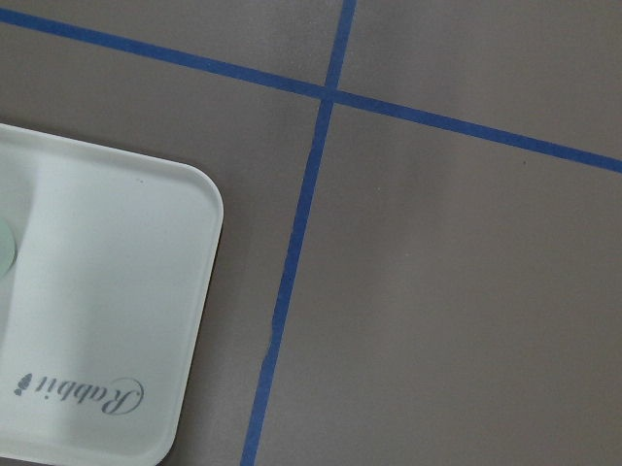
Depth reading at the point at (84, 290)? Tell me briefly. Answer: I'd estimate 32.2 centimetres.
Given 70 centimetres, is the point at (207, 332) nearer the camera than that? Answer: yes
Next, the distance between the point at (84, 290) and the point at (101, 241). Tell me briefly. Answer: Straight line: 3.8 centimetres.
